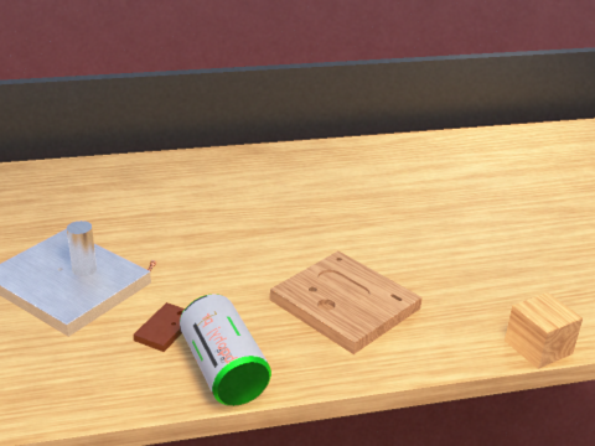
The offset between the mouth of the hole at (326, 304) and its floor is 0.8cm.
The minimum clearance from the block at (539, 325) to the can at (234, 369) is 29.4cm.
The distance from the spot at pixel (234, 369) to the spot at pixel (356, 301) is 22.2cm.
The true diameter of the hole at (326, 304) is 2.2cm.
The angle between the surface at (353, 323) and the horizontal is 0°.
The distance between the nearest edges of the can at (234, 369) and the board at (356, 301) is 7.7cm.
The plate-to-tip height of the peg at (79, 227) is 6.3cm.
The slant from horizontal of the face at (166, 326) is 2°.
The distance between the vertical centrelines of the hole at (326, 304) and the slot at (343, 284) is 4.9cm.
